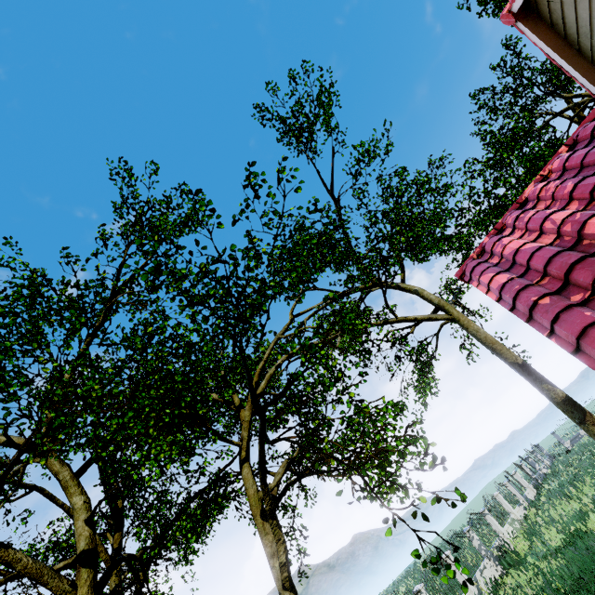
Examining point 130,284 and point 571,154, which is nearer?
point 571,154

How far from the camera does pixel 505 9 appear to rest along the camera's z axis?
21.1 ft

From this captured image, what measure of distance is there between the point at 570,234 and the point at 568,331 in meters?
1.65

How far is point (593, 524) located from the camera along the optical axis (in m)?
12.7

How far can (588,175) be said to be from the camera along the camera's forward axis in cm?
430

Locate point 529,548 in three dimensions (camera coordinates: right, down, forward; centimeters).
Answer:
(1174, 1269, 1506)

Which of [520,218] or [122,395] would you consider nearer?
[520,218]

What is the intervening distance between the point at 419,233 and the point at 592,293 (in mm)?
17366

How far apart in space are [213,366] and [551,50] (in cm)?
1403

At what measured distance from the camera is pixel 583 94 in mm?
18203

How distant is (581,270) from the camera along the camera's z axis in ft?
11.1

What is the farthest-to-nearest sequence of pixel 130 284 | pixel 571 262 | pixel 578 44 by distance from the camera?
pixel 130 284, pixel 578 44, pixel 571 262

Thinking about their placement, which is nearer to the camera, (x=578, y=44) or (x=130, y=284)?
(x=578, y=44)

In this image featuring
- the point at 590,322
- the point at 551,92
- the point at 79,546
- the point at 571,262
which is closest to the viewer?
the point at 590,322

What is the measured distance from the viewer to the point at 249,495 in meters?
9.60

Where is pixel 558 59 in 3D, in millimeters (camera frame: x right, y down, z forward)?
(5934, -5405, 6770)

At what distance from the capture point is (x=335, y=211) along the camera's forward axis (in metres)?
6.31

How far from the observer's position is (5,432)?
6.30 meters

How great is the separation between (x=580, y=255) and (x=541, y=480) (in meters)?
34.8

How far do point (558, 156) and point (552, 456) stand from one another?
41925mm

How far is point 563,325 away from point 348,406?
4.00 metres

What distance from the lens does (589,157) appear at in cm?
443

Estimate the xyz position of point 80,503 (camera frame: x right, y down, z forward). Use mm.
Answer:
(-6100, 5786, 8359)
